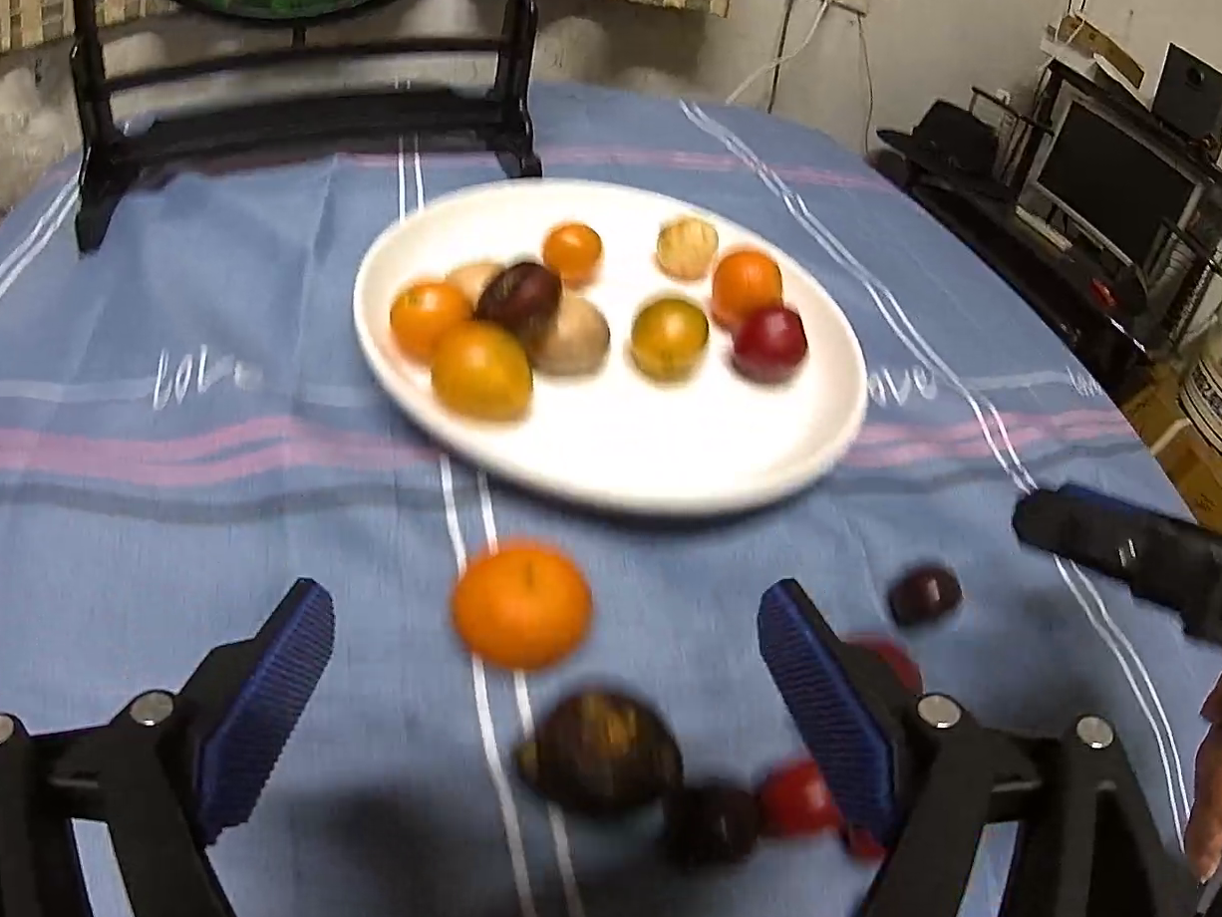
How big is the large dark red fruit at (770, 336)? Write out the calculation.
Physical size ~ 3.8 cm
Edges: (770, 305), (770, 383)
Apparent size = 383 - 305 = 78 px
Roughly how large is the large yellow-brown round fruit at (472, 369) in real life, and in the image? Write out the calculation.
Physical size ~ 4.0 cm
Edges: (430, 365), (531, 375)
Apparent size = sqrt((531 - 430)**2 + (375 - 365)**2) = 101 px
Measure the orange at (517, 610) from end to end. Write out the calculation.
Physical size ~ 4.2 cm
Edges: (465, 646), (578, 569)
Apparent size = sqrt((578 - 465)**2 + (646 - 569)**2) = 137 px
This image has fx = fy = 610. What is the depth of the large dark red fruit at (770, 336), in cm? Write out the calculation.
Distance from the camera = focal length * physical size / apparent size = 610 * 3.8 / 78 = 29.7 cm
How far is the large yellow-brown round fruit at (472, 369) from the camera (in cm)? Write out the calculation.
Distance from the camera = focal length * physical size / apparent size = 610 * 4.0 / 101 = 24.2 cm
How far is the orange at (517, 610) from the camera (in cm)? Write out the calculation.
Distance from the camera = focal length * physical size / apparent size = 610 * 4.2 / 137 = 18.7 cm
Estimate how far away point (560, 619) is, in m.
0.177
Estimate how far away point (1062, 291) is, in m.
0.787
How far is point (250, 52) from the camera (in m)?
0.353
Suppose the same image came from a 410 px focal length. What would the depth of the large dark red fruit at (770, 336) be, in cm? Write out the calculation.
Distance from the camera = focal length * physical size / apparent size = 410 * 3.8 / 78 = 20.0 cm
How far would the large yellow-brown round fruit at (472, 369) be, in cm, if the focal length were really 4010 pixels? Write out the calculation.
Distance from the camera = focal length * physical size / apparent size = 4010 * 4.0 / 101 = 158.8 cm
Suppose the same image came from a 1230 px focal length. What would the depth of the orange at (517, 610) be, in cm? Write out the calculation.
Distance from the camera = focal length * physical size / apparent size = 1230 * 4.2 / 137 = 37.7 cm
